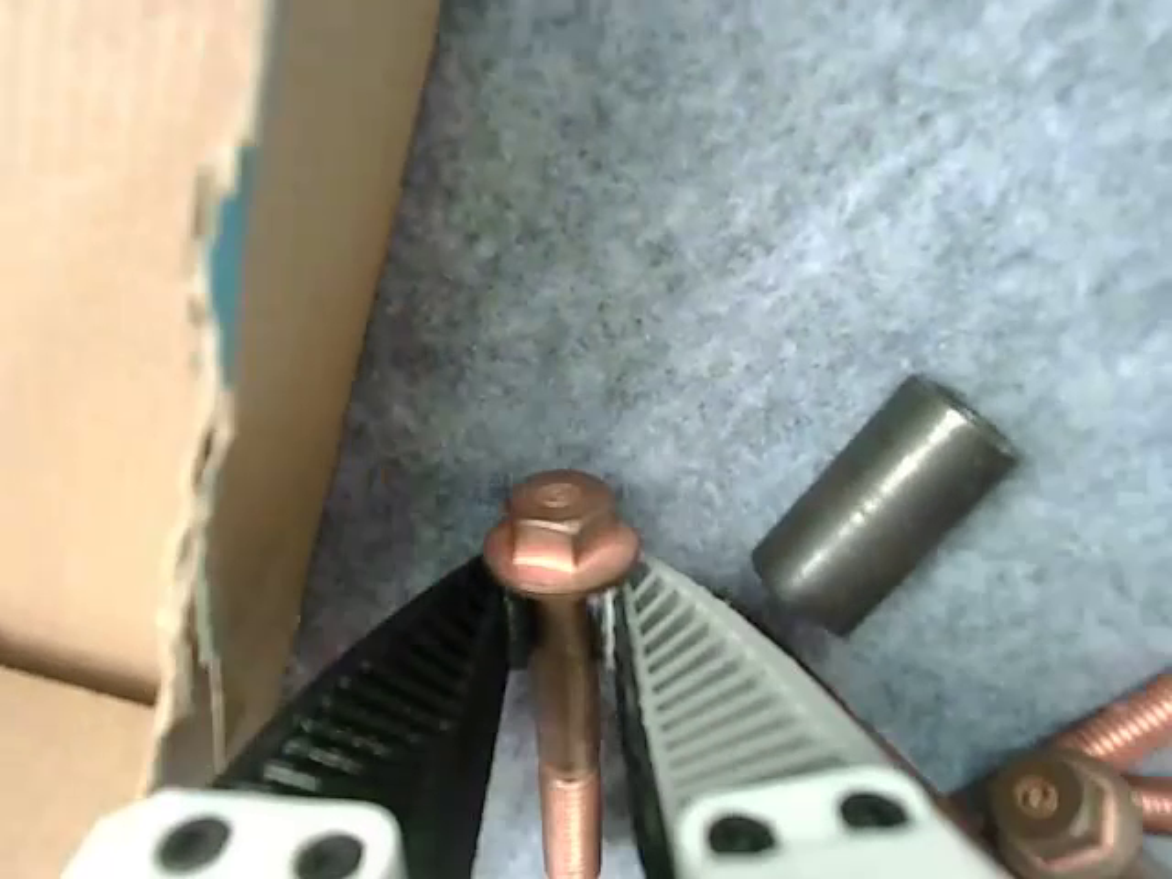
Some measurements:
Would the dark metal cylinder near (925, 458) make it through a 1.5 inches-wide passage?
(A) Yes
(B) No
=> (A) Yes
